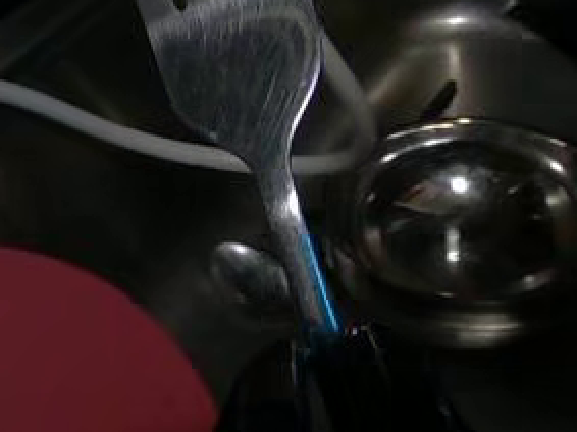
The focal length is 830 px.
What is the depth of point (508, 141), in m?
0.501
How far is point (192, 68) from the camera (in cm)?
11.7
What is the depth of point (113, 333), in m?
0.198
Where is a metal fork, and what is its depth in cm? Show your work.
Position in the image: (235, 51)
Endpoints: (159, 70), (314, 17)
Size in the image = sqrt((314 - 159)**2 + (70 - 17)**2) = 164 px
True size ~ 2.3 cm
Distance from the camera = focal length * true size / size in the image = 830 * 2.3 / 164 = 11.6 cm
